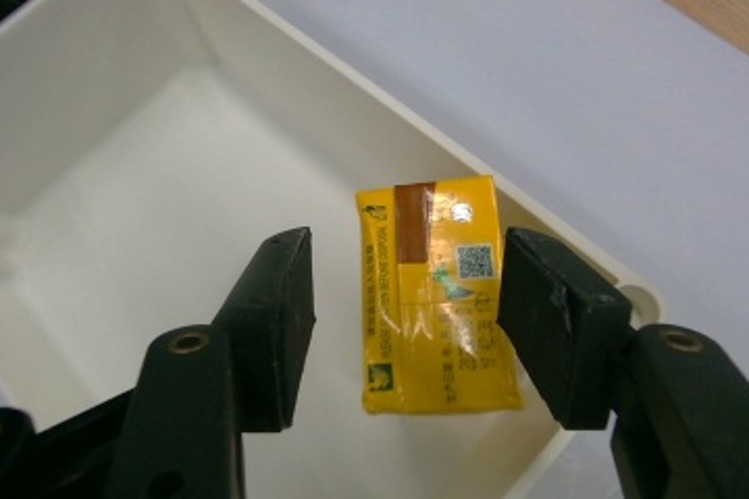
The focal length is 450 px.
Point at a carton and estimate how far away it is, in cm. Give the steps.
Location: (437, 298)
Edges: (421, 184), (444, 411)
Size in pixels = √((444 - 421)² + (411 - 184)²) = 228 px
Real size ≈ 6.4 cm
Depth = focal length × real size / size in pixels = 450 × 6.4 / 228 = 12.6 cm
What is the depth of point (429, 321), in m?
0.127
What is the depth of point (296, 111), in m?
0.257
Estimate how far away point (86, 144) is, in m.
0.268
